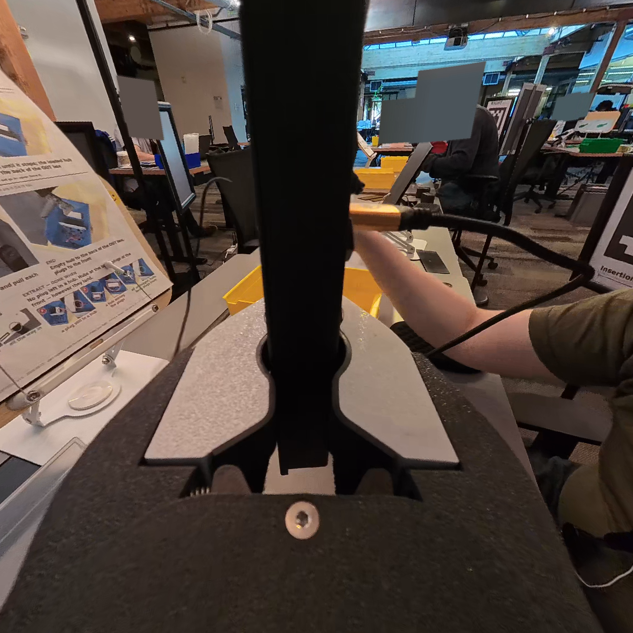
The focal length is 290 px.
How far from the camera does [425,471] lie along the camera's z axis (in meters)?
0.062

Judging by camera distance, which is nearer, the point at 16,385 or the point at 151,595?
the point at 151,595

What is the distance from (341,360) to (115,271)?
0.462m

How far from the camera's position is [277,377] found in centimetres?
9.0

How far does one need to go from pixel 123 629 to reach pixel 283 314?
0.201 feet

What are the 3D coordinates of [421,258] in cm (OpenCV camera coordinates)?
(37.7, -20.9, 105.6)

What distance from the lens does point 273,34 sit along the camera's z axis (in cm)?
4.7

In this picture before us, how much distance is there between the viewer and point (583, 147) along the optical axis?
3394 mm

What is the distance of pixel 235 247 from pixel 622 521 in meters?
2.987

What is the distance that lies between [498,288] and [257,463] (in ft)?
8.490

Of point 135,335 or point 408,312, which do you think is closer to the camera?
point 408,312

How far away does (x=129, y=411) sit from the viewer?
0.231ft

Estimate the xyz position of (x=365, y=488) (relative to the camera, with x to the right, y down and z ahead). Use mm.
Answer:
(10, 34, 57)

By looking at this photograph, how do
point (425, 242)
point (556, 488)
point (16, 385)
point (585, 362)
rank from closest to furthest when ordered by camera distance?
point (16, 385) < point (585, 362) < point (556, 488) < point (425, 242)

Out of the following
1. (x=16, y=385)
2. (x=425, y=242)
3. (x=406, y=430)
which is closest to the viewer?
(x=406, y=430)

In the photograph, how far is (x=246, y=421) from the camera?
0.069 meters

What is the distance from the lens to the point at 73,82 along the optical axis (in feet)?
12.840

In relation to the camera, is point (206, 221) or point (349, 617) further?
point (206, 221)

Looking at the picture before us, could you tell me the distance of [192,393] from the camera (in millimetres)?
76

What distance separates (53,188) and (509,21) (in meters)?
7.596

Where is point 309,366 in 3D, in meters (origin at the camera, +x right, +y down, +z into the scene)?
(-0.002, 0.015, 0.088)

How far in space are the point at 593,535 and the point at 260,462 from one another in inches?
20.20

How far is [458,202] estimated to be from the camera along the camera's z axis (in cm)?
205.2
